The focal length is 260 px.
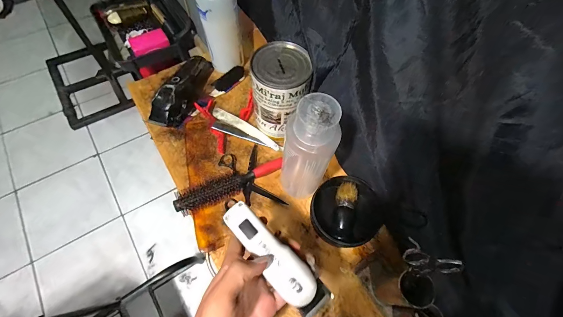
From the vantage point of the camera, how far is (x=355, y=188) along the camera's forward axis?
1.318ft

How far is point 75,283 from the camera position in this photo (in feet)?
3.815

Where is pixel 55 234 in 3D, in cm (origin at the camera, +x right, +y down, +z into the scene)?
(-108.5, 36.7, 126.9)

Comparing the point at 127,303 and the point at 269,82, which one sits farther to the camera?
the point at 127,303

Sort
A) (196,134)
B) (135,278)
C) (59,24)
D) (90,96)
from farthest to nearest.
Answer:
(59,24), (90,96), (135,278), (196,134)

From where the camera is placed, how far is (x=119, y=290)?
1160 mm

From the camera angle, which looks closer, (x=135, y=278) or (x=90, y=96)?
(x=135, y=278)

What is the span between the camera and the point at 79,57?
174.5 centimetres

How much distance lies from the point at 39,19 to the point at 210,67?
2.364 meters

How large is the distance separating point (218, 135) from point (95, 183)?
1.280 metres

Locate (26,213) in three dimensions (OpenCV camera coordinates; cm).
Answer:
(-124.9, 26.8, 129.5)

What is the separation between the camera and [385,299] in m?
0.346

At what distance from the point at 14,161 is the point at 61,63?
67.6cm

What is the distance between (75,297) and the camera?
44.54 inches

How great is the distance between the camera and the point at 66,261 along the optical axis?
3.987ft

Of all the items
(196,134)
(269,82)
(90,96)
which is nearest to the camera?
(269,82)

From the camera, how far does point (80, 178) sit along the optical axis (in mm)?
1396

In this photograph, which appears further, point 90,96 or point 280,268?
point 90,96

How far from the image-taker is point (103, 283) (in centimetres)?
117.3

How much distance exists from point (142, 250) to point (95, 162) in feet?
1.891

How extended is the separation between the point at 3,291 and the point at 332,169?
5.122 feet

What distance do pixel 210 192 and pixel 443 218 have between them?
0.296 m

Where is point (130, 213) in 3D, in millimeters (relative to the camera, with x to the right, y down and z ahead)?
(-760, 278, 1334)
